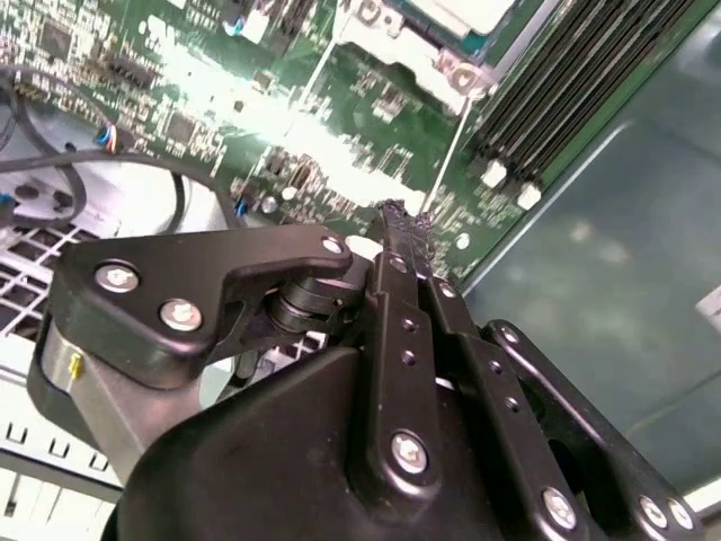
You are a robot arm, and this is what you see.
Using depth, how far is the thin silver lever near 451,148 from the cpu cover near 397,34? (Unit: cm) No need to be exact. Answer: 5cm
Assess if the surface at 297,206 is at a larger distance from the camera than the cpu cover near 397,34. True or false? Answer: True
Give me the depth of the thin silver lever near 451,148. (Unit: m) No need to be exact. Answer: Maybe 0.20m.
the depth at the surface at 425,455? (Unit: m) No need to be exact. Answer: Close to 0.06m.
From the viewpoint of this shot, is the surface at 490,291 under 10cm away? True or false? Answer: False
